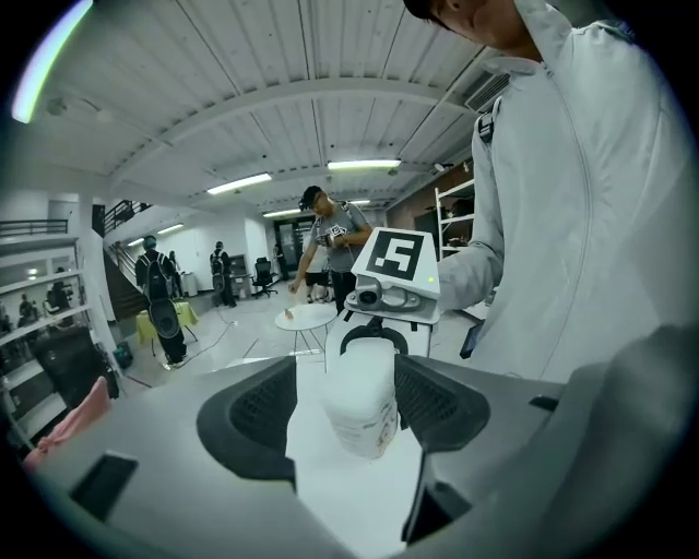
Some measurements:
closer one? the surface at (264, 285) / the surface at (436, 185) The surface at (436, 185).
The surface at (276, 150) vs the surface at (410, 263): is the first one nearer the camera? Yes or no? No.
How much larger is the depth of the surface at (263, 296) than that of the surface at (245, 162) in feet? Round it. Say it as you would aloud. Seven feet.
So how far away from us is the surface at (272, 165) in this picture in feet? Round it. Say it as you would aloud. Nine feet.
How distant is the surface at (436, 185) from the surface at (263, 296) in feet? Round it. Say it as you would aloud. Eighteen feet.
The surface at (264, 285) from the surface at (410, 263), distance in feet? Round it. Say it as you would aloud. Eighteen feet.
